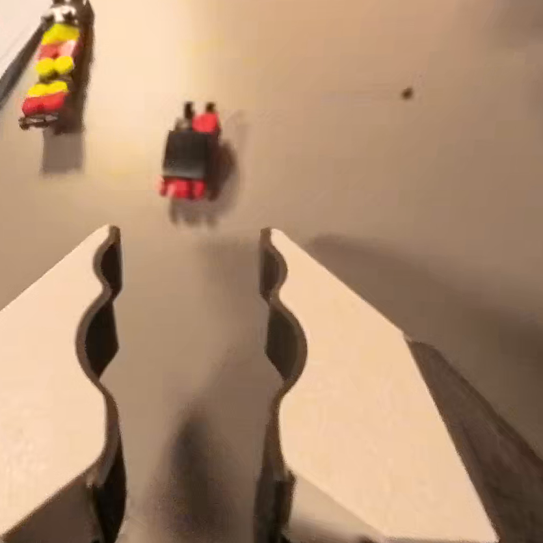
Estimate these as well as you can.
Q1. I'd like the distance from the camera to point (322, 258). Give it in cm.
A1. 17.1 centimeters.

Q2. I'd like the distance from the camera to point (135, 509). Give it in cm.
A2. 14.1 centimeters.

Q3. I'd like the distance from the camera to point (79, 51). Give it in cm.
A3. 21.5 centimeters.

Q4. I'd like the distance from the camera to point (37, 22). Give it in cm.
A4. 22.9 centimeters.

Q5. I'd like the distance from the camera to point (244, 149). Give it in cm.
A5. 19.2 centimeters.

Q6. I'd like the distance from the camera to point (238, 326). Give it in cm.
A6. 16.3 centimeters.

